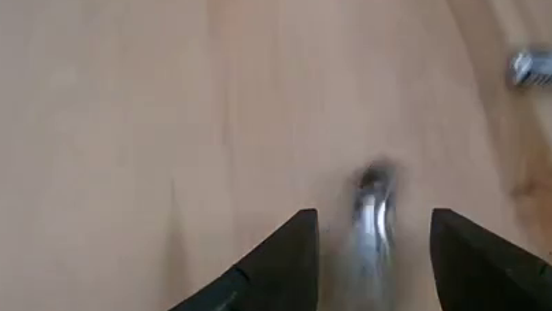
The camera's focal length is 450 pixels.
distance from camera to the spot at column 337, row 48? Use centimeters. Digits only. -> 13.3
depth of the spot at column 162, row 39
Use centimeters. Digits only. -> 14.9
What is the distance between the camera and the spot at column 107, row 302? Use centimeters. Digits only. -> 12.3
